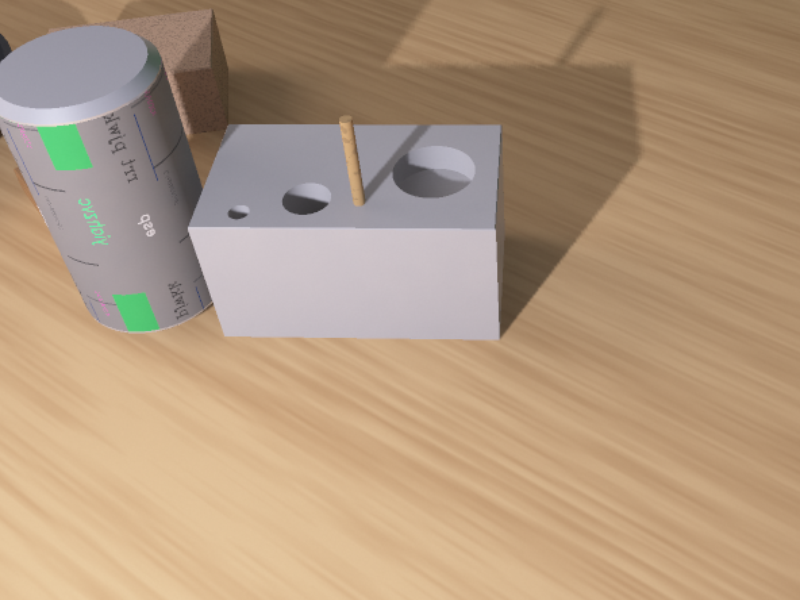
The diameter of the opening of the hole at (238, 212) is 9 mm.
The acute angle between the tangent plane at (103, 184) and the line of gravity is 0°.
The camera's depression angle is 46°.
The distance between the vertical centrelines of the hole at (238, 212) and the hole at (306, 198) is 28 mm.
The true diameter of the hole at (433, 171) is 35 mm.
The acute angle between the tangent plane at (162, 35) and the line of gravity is 90°.
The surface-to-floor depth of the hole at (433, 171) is 13 mm.
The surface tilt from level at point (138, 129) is 90°.
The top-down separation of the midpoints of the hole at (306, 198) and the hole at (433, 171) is 54 mm.
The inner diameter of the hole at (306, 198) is 20 mm.
